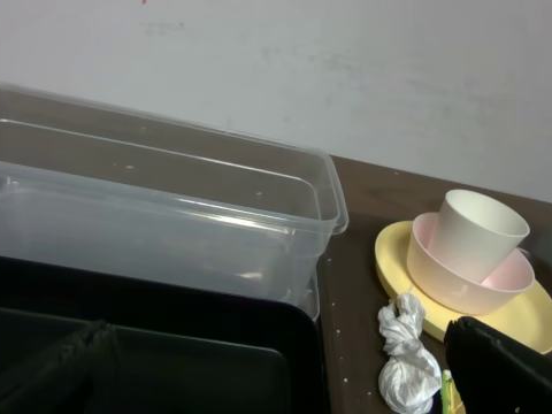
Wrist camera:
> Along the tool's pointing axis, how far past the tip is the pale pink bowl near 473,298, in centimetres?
19.5 centimetres
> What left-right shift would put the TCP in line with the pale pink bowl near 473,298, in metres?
0.174 metres to the right
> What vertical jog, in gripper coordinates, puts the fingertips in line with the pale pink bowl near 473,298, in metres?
0.149 metres down
